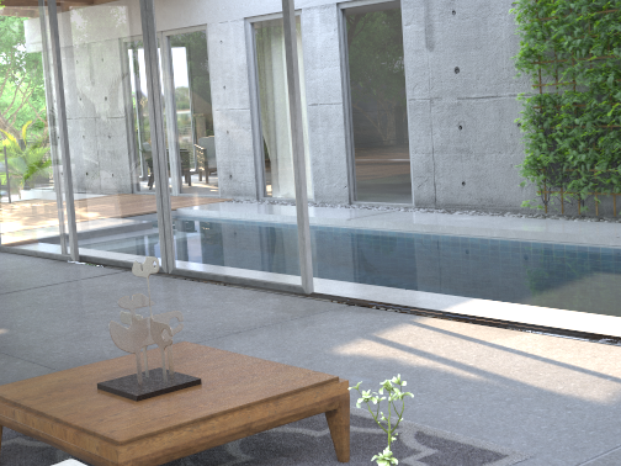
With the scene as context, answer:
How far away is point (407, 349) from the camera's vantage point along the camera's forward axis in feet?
20.0

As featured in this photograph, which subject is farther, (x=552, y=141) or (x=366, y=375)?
(x=552, y=141)

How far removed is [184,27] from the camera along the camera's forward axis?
28.3ft

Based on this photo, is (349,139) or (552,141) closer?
(552,141)

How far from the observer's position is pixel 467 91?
1190cm

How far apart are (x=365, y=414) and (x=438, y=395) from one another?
0.45 metres

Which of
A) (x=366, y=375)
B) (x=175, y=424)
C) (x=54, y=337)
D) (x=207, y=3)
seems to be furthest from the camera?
(x=207, y=3)

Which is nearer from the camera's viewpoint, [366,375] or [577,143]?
[366,375]

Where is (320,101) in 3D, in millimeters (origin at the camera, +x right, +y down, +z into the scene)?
(130, -1650, 13705)

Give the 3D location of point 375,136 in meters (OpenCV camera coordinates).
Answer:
(0.78, -1.17, 13.17)

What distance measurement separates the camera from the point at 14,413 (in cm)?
418

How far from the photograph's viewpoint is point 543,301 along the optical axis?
744cm

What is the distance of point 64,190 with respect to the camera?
10317 millimetres

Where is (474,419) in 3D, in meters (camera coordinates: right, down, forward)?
(0.71, 0.81, 4.77)

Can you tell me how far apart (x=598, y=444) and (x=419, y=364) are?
1.52m

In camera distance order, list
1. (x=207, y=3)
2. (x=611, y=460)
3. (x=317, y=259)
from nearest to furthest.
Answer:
1. (x=611, y=460)
2. (x=207, y=3)
3. (x=317, y=259)

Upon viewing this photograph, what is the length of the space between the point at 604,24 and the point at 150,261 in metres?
7.20

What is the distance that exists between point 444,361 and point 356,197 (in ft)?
25.8

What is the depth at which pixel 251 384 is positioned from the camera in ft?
13.9

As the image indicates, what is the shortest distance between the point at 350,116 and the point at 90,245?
14.4 feet

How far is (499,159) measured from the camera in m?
11.7

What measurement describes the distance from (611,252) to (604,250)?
9 cm

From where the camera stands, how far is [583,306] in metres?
7.21
